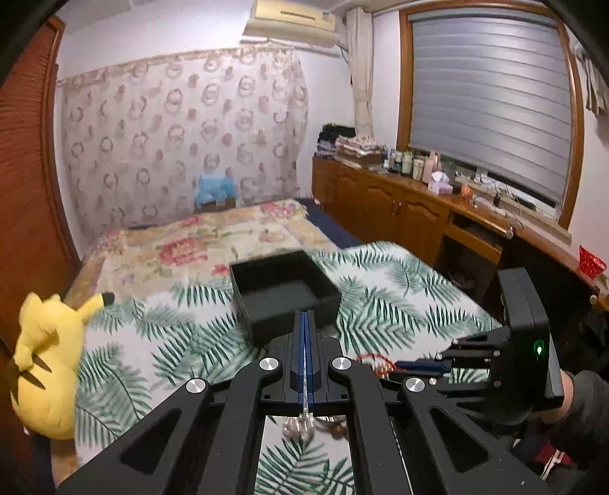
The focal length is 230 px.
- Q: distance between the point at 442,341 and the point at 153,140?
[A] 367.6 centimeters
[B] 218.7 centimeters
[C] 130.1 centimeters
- B
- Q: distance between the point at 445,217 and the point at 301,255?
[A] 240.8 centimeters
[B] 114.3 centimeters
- B
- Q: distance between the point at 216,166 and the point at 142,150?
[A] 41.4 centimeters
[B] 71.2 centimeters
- B
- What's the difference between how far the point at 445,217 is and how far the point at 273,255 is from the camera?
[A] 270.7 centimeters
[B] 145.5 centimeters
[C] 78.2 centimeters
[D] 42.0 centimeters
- C
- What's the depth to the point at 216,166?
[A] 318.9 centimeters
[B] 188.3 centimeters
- B
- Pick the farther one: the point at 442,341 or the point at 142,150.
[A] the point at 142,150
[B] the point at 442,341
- A
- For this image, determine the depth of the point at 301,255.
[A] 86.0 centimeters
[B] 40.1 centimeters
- B
